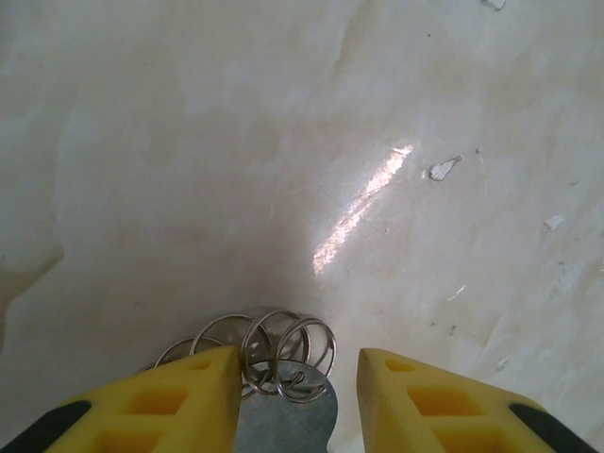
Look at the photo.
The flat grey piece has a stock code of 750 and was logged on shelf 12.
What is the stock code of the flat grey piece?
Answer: Stock code 750
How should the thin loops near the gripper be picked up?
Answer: Grip them gently so the thin loops don't bend or tangle.
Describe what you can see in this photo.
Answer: Two yellow gripper fingers with dark tips reach in from the bottom of the view. Between and behind them are several thin, shiny loops and a flat grey piece with a rounded edge. They rest on a pale, glossy surface with a bright streak of reflected light and a few chipped marks.
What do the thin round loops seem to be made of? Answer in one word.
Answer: Metal
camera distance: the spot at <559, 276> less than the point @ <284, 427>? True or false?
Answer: False.
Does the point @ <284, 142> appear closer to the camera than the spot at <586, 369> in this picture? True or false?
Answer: True.
